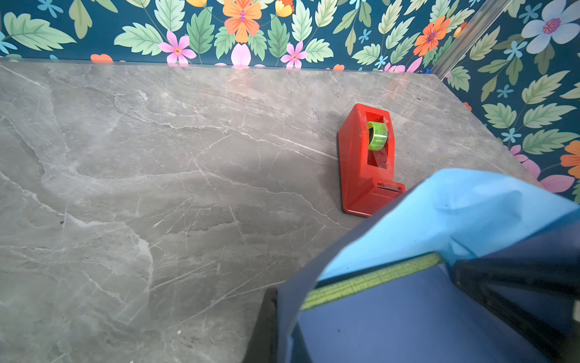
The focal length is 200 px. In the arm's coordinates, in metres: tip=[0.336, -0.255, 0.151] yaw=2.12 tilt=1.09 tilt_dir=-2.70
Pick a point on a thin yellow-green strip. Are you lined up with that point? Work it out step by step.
Thin yellow-green strip: pixel (370, 280)
Going straight down, the gripper lands at: (249, 320)
Error right in the image ≈ 0.060 m
Error up in the image ≈ 0.011 m
Image right, in the arm's axes = (cos(yaw), sin(yaw)) = (cos(2.12), sin(2.12)) = (-0.522, 0.853)
Image up, in the arm's axes = (-sin(yaw), cos(yaw)) = (-0.853, -0.522)
Move = error right × image right + error up × image up = 0.060 × (-0.522, 0.853) + 0.011 × (-0.853, -0.522) = (-0.041, 0.045) m
Goal = tip + move = (0.336, -0.255) + (-0.041, 0.045) = (0.295, -0.210) m
Distance to move = √((-0.041)² + 0.045²) = 0.061 m
Lined up (within 0.02 m)? 0.061 ≥ 0.02, so no
